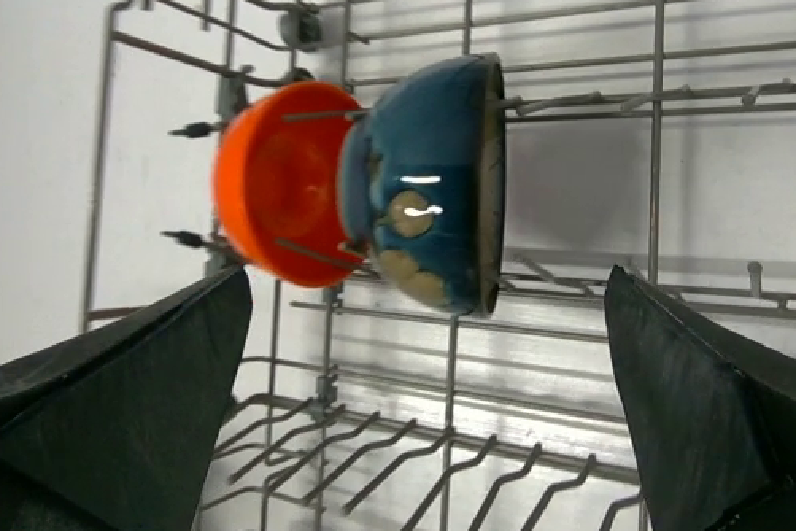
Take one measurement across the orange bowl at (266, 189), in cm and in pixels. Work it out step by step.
True span ≈ 10.1 cm
Edge pixels: (283, 85), (289, 281)
Span in the image = √((289 - 283)² + (281 - 85)²) = 196 px
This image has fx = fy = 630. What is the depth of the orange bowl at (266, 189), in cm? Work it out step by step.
Distance = focal length · true span / span in the image = 630 · 10.1 / 196 = 32.5 cm
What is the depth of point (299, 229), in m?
0.343
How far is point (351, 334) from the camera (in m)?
0.431
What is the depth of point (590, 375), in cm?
34.4
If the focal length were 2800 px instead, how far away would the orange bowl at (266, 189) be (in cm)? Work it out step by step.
Distance = focal length · true span / span in the image = 2800 · 10.1 / 196 = 144.3 cm
